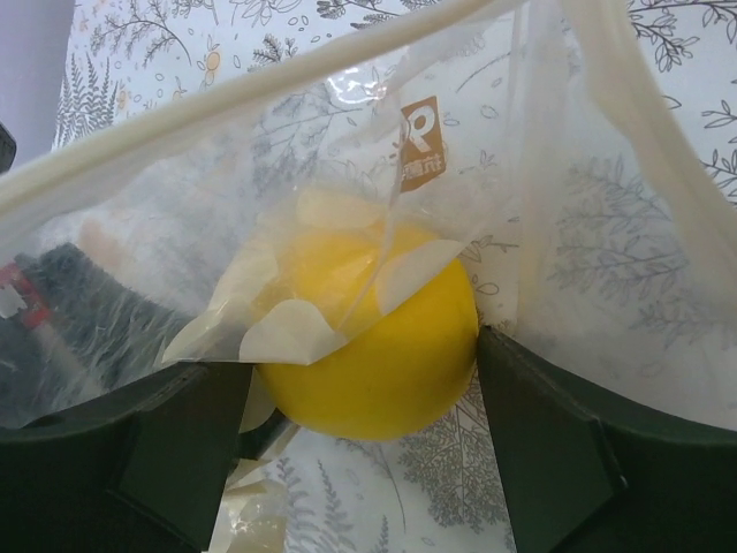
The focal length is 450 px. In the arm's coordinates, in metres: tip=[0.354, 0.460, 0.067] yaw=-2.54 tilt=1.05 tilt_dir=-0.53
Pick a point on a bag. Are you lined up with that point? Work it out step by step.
Bag: at (207, 196)
Where the gripper would land if lowered vertically: (364, 339)
Gap right in the image ≈ -0.145 m
Gap up in the image ≈ 0.073 m
Image right, in the arm's axes = (cos(yaw), sin(yaw)) = (cos(-2.54), sin(-2.54)) = (-0.824, -0.566)
Image up, in the arm's axes = (-sin(yaw), cos(yaw)) = (0.566, -0.824)
Move = gap right * image right + gap up * image up = -0.145 * (-0.824, -0.566) + 0.073 * (0.566, -0.824) = (0.161, 0.022) m
Target = tip + move = (0.354, 0.460) + (0.161, 0.022) = (0.515, 0.482) m
Distance to move = sqrt(0.161^2 + 0.022^2) = 0.162 m
Lined up (within 0.02 m)? 0.162 >= 0.02, so no
